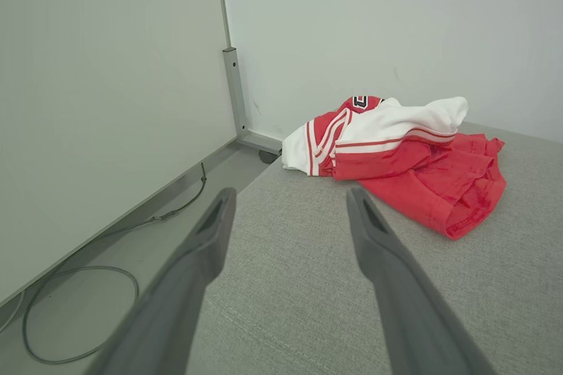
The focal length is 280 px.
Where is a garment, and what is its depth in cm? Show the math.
Location: (392, 145)
Opposite edges: (328, 113), (504, 188)
Size in the image = √((504 - 328)² + (188 - 113)²) = 191 px
Actual size ≈ 21.7 cm
Depth = focal length × actual size / size in the image = 280 × 21.7 / 191 = 31.8 cm
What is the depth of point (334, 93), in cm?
77.7
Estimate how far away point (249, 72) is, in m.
0.900
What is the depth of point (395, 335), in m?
0.064
